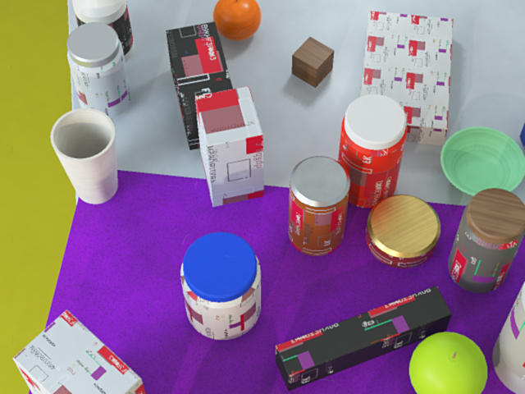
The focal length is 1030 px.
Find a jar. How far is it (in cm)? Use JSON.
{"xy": [372, 148], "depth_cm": 113.3}
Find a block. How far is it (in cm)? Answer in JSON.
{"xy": [312, 61], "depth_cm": 131.1}
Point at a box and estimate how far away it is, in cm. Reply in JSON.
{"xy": [230, 145], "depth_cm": 114.2}
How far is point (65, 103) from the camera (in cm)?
220.5
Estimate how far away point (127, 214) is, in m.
1.241
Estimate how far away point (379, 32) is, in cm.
133.9
